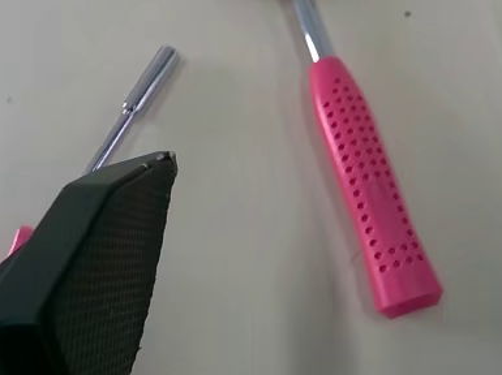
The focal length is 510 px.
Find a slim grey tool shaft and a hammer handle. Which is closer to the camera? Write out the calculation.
Slim grey tool shaft: pixel (168, 59), depth ≈ 22.5 cm
Hammer handle: pixel (403, 277), depth ≈ 17.4 cm
Comparison: 17.4 < 22.5
Closer to the camera: hammer handle
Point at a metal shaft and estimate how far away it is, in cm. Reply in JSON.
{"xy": [316, 37], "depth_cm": 23.3}
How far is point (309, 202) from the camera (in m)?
0.199
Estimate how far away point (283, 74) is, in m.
0.227
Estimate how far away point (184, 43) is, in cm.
23.2
